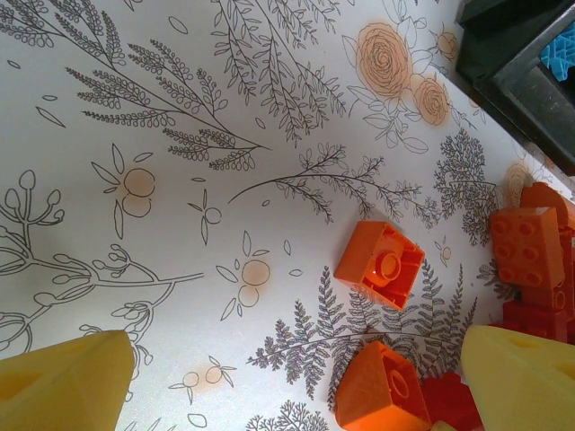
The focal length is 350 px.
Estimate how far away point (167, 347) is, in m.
0.130
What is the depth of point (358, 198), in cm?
17.6
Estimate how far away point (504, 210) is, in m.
0.234
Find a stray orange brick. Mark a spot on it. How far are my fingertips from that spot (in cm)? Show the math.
Where the fingertips would meet: pixel (297, 344), depth ≈ 9.4 cm
Stray orange brick: pixel (378, 395), depth ≈ 15.1 cm
Ahead = object depth - fingertip depth = 15.1 - 9.4 = 5.7 cm
Right of the fingertips ≈ 3.6 cm
Down from the fingertips ≈ 4.4 cm
Total distance = √(ahead² + right² + down²) = √(5.7² + 3.6² + 4.4²) = 8.1 cm
